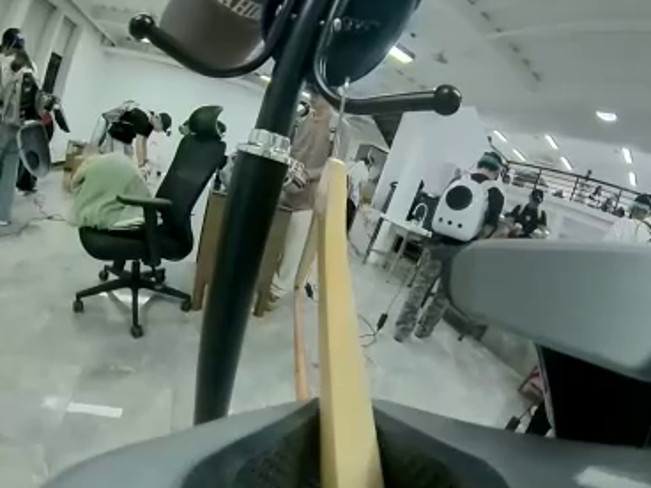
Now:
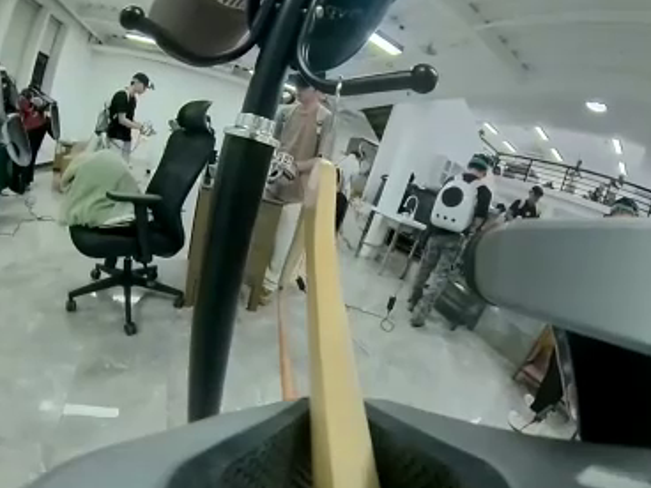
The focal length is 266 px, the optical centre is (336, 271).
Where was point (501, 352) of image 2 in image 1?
[508, 363]
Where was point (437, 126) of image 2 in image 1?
[447, 133]
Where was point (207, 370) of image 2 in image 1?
[217, 374]
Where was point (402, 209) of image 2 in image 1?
[411, 216]
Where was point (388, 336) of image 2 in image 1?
[393, 345]
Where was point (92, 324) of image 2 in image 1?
[99, 325]
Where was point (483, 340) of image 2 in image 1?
[490, 351]
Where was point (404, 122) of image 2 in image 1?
[413, 130]
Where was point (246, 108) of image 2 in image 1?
[261, 123]
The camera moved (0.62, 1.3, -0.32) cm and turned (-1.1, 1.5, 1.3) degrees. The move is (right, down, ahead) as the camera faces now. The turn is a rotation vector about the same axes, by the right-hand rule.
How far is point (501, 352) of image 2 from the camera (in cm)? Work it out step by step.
In image 1: (508, 363)
Lens distortion: too large to triangulate
Depth ≈ 247.2 cm
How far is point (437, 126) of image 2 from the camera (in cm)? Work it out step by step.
In image 1: (447, 133)
Lens distortion: too large to triangulate
Depth ≈ 373.4 cm
